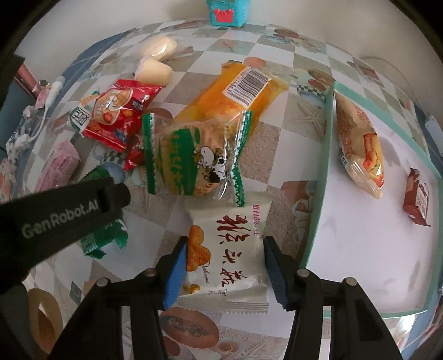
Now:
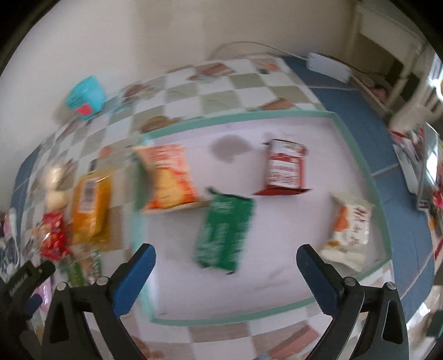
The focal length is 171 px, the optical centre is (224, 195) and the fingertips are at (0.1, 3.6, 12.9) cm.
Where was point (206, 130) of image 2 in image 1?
[379, 123]
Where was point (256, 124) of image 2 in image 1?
[404, 147]
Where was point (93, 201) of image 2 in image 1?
[253, 95]
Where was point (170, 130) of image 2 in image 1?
[358, 97]
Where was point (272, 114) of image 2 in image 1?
[416, 147]
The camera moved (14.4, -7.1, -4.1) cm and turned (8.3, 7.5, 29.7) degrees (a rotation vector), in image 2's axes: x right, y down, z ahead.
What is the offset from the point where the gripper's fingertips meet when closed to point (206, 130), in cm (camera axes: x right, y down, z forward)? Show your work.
Same point in image 1: (379, 123)
Lens distortion: too large to triangulate
Depth ≈ 22.5 cm
Right of the camera ≈ -2.5 cm
Down from the camera ≈ -9.1 cm
From the fingertips = (right, down, depth) − fingertips = (-2.5, -9.1, 22.5) − (0.1, 3.6, 12.9) = (-2.6, -12.7, 9.6) cm
Between the fingers? no
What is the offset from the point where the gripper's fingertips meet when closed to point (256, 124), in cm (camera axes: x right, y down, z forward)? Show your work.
Same point in image 1: (404, 147)
Lens distortion: too large to triangulate
Depth ≈ 22.7 cm
Right of the camera ≈ 4.7 cm
Down from the camera ≈ -10.1 cm
From the fingertips = (right, down, depth) − fingertips = (4.7, -10.1, 22.7) − (0.1, 3.6, 12.9) = (4.6, -13.7, 9.8) cm
Between the fingers? no
